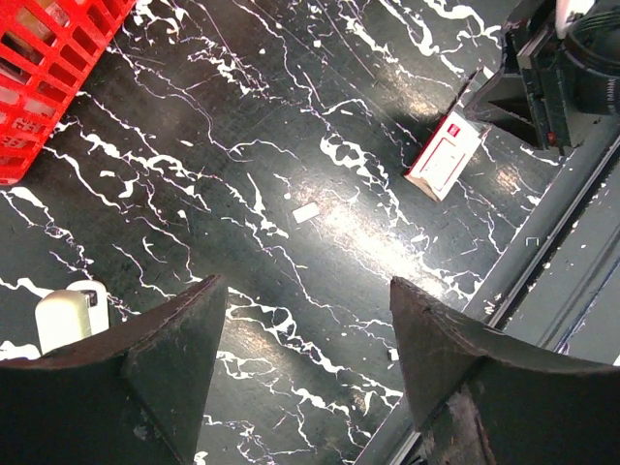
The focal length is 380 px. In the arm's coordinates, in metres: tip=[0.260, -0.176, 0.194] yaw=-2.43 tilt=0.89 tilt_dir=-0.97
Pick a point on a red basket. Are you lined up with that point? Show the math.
Red basket: at (52, 44)
Going straight down, the gripper lands at: (280, 261)
Offset right in the image ≈ -0.151 m
Offset up in the image ≈ 0.141 m
Image right, in the arm's axes = (cos(yaw), sin(yaw)) = (cos(-2.43), sin(-2.43)) = (-0.757, -0.653)
Image up, in the arm's axes = (-sin(yaw), cos(yaw)) = (0.653, -0.757)
Move = offset right × image right + offset up × image up = -0.151 × (-0.757, -0.653) + 0.141 × (0.653, -0.757) = (0.206, -0.008) m
New position = tip + move = (0.260, -0.176) + (0.206, -0.008) = (0.466, -0.184) m
Length of the move = √(0.206² + (-0.008)²) = 0.206 m
Lined up (within 0.02 m)? 0.206 ≥ 0.02, so no
